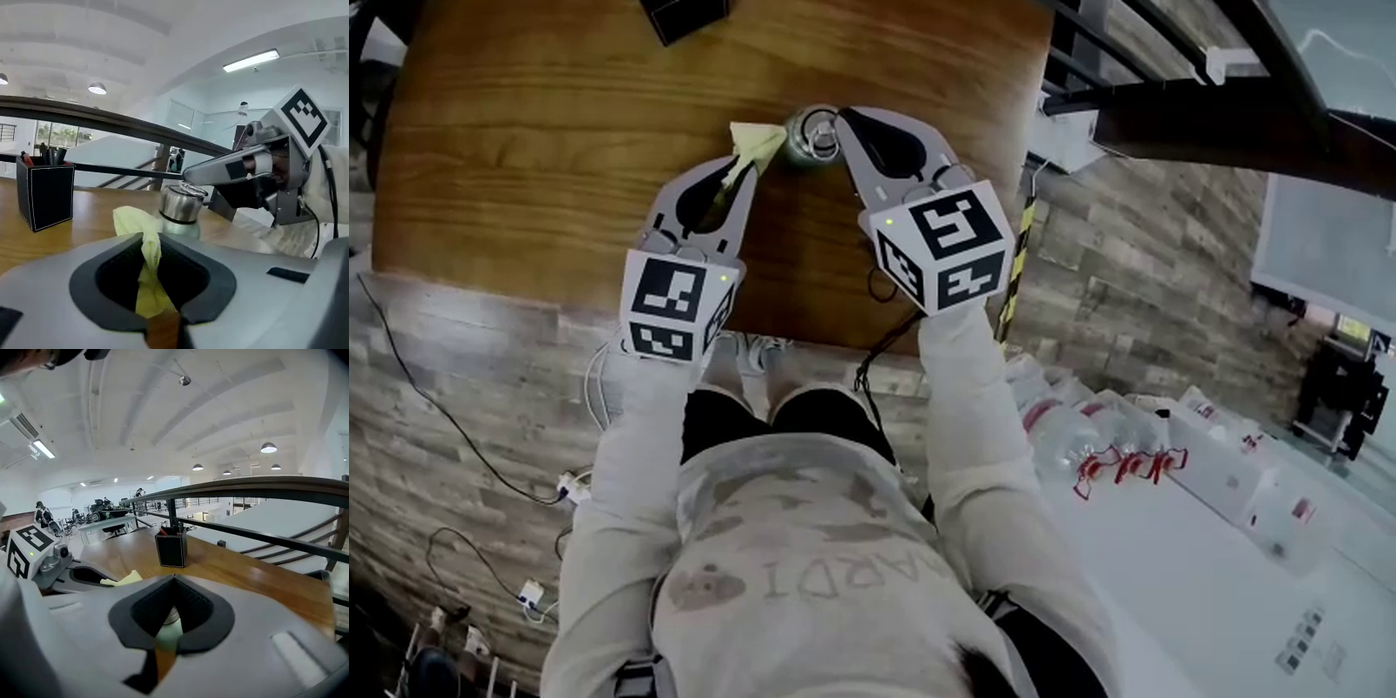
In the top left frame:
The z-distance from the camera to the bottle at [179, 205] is 0.14 m.
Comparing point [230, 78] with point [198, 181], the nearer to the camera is point [198, 181].
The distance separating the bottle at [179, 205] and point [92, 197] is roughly 0.33 m.
